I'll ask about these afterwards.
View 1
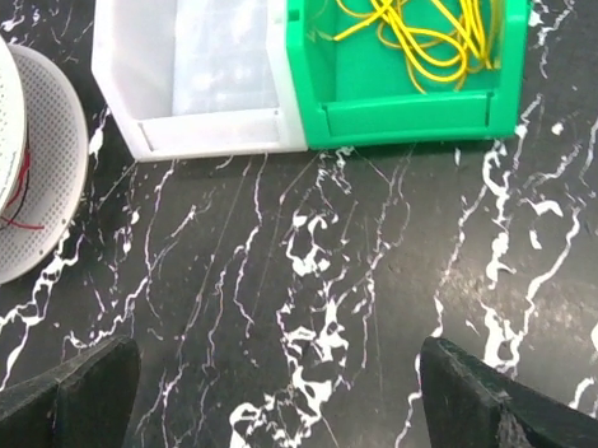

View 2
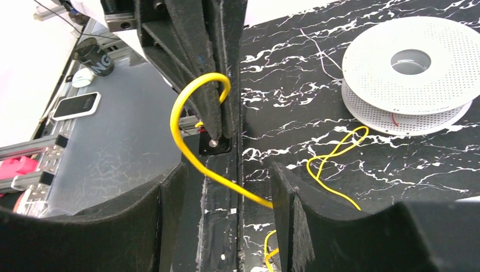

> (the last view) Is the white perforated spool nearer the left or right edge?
Right
